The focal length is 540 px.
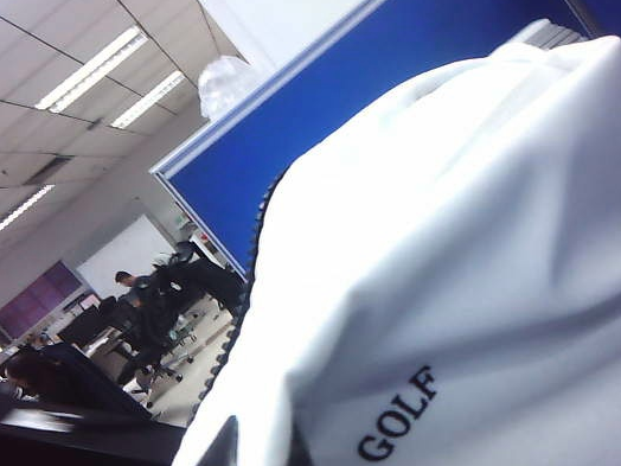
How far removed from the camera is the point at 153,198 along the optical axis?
4.193 metres

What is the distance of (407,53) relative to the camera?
0.670m

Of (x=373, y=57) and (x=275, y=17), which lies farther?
(x=275, y=17)

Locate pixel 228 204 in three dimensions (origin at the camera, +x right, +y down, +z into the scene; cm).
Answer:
(-10.3, -3.5, 66.9)

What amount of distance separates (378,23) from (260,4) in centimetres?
113.2

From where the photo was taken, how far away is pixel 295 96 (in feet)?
2.198

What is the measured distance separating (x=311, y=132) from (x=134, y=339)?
318.7cm

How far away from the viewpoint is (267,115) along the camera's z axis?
66.9cm

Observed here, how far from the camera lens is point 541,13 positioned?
0.663 meters

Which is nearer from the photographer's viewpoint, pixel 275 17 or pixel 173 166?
pixel 173 166

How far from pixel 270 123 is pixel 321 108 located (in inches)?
2.63

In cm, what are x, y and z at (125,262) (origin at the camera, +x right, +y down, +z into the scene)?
(-137.5, 21.8, 401.3)

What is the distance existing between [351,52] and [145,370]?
3.237 meters

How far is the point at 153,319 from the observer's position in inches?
139.51

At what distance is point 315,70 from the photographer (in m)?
0.670

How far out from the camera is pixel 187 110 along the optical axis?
4201mm

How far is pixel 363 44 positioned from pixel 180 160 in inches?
10.69

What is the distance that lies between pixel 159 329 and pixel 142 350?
6.59 inches

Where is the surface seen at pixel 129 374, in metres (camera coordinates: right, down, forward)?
(-1.149, 0.894, 3.476)

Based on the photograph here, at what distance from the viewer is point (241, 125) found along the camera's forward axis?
668mm
